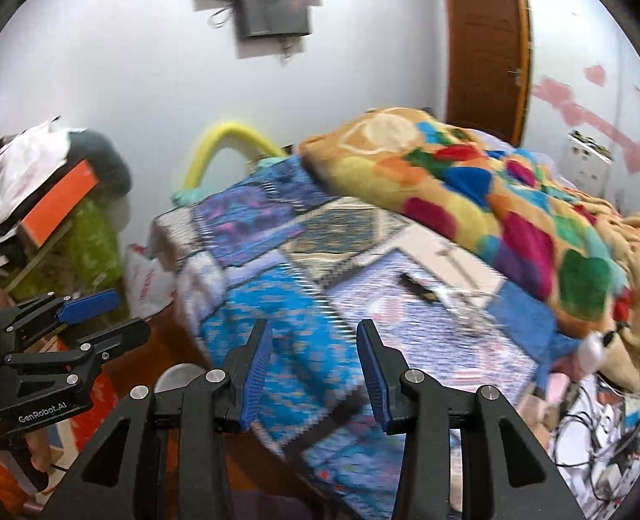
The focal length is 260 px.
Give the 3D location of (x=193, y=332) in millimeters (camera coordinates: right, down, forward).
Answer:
(-245, 140, 449)

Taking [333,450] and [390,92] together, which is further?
[390,92]

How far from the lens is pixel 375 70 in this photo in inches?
59.26

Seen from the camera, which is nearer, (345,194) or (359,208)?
(359,208)

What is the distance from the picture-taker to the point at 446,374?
281 millimetres

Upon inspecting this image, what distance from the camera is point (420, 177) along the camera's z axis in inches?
21.96

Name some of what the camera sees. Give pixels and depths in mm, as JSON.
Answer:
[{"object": "dark wrapper", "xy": [418, 286], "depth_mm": 390}]

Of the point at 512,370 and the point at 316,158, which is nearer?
the point at 512,370

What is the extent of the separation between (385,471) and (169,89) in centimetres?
136.9

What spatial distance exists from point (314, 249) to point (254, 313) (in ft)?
0.535

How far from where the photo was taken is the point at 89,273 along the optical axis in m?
0.562

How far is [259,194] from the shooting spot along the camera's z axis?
614mm

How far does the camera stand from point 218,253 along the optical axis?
1.507 ft

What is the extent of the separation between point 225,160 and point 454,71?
245.8 cm

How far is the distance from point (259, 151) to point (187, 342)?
3.333ft

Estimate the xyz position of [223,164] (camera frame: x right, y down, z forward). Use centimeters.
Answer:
(-48.8, -49.0, 119.6)

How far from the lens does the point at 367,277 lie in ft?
1.359

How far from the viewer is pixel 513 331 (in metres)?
0.306
